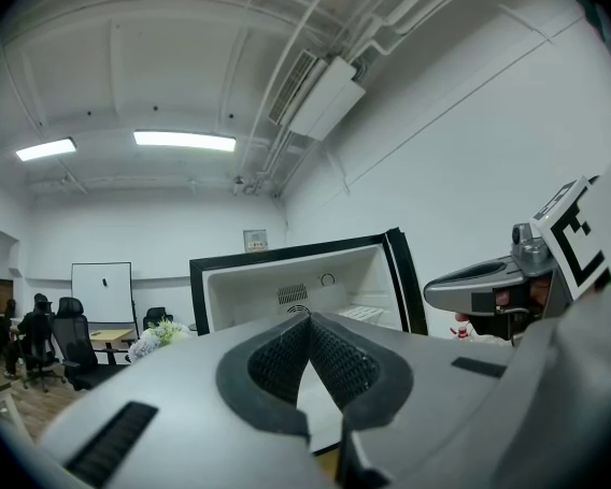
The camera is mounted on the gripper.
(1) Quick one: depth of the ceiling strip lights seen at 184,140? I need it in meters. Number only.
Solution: 1.37
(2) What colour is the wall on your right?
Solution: White
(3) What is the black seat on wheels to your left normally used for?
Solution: It is used for sitting on, usually at a desk.
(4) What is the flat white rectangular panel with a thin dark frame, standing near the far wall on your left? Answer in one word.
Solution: Whiteboard
